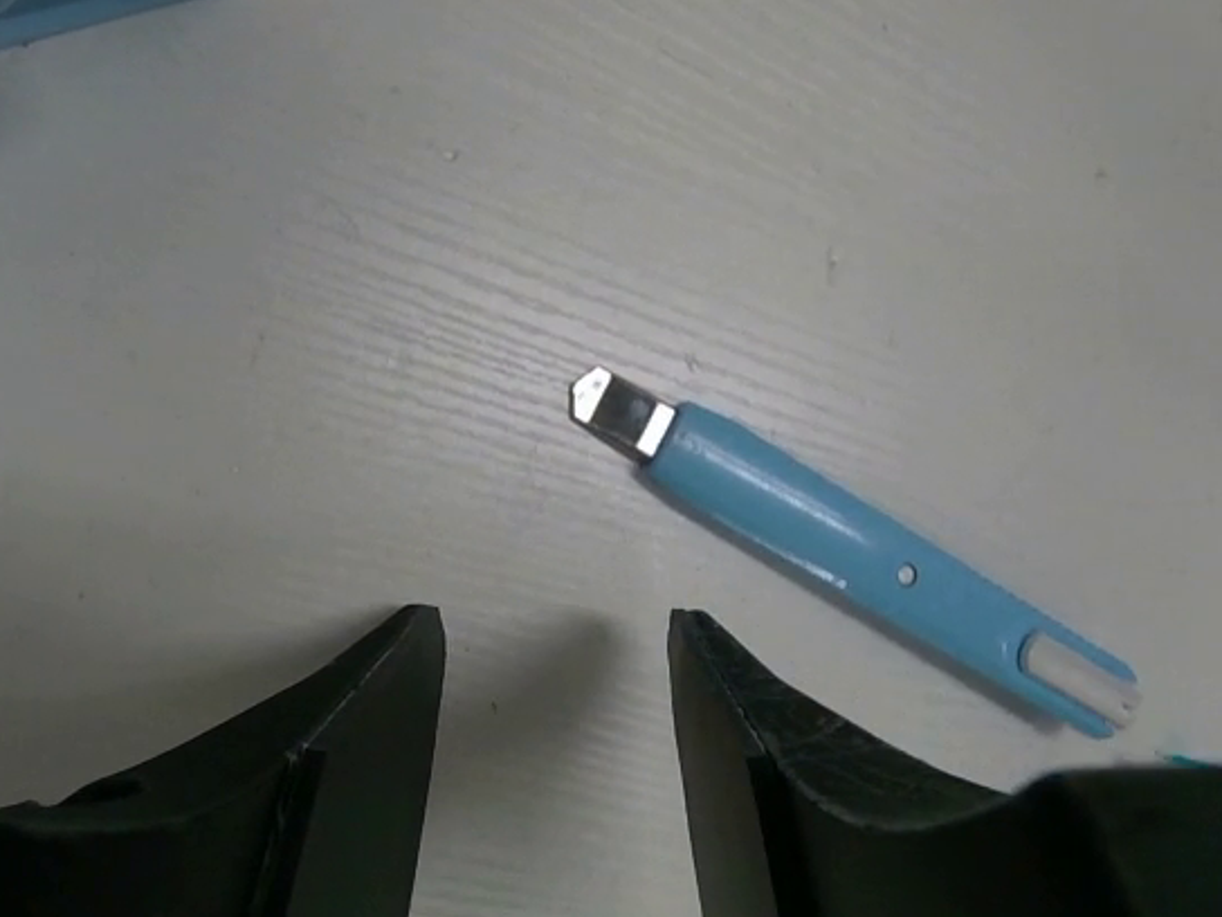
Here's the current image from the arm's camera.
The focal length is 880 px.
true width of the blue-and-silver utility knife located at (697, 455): 19 mm
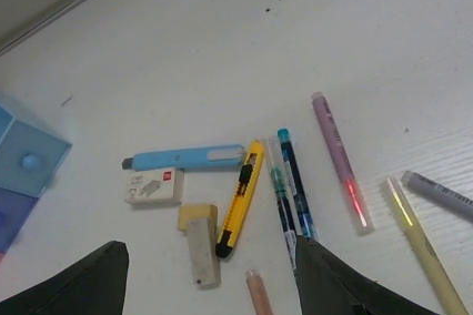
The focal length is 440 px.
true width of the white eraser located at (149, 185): 32 mm
